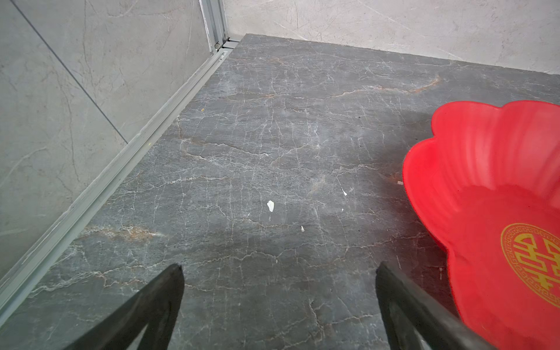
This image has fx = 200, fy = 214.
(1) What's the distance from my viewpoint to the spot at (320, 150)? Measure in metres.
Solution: Roughly 0.218 metres
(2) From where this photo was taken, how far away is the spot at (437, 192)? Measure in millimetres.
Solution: Roughly 173 millimetres
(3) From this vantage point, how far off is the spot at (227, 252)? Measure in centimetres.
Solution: Roughly 15.7 centimetres
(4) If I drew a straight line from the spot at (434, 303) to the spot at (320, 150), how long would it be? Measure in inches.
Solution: Roughly 6.5 inches
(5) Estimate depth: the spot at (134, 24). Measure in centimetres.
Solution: Roughly 26.4 centimetres
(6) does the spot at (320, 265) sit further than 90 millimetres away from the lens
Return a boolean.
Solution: True
